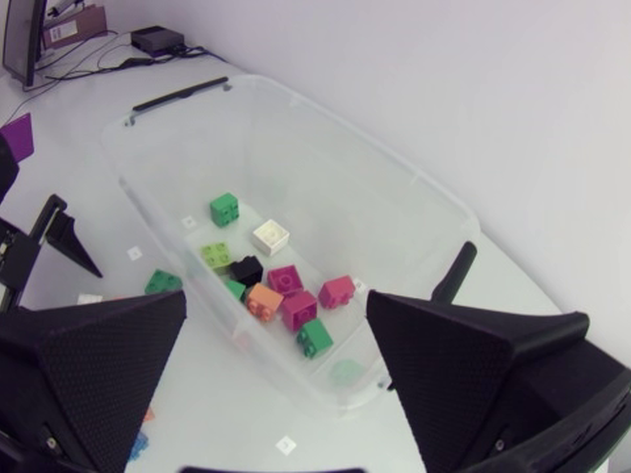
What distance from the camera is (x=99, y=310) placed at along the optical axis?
0.055 m

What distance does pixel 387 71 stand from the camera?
1.541 ft

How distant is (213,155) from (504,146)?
0.433m

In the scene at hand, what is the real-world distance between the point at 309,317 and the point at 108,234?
0.281 metres

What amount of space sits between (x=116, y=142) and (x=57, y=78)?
32.09 inches

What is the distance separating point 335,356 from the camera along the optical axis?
0.306m

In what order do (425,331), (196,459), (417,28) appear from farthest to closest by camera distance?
(417,28)
(196,459)
(425,331)

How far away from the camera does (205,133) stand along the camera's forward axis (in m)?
0.284

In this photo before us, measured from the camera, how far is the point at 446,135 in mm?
463

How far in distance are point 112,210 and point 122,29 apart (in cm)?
157.5

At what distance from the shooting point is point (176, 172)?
0.936ft

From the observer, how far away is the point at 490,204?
1.517 ft

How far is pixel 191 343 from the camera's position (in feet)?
0.913

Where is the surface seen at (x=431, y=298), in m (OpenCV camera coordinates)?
(0.067, 0.036, 0.159)

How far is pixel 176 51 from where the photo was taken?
2.324 ft

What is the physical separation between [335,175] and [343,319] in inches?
6.41

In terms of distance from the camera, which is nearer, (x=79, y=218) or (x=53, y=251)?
(x=53, y=251)

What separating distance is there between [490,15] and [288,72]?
18.47 inches

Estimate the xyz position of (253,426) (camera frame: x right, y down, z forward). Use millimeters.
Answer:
(-54, 185, 242)

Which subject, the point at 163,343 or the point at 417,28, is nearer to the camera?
the point at 163,343

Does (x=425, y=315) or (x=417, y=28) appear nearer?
(x=425, y=315)

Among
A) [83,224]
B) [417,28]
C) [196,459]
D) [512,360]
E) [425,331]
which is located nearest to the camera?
[512,360]

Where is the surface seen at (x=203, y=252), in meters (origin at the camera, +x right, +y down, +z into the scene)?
(-0.127, 0.020, 0.322)
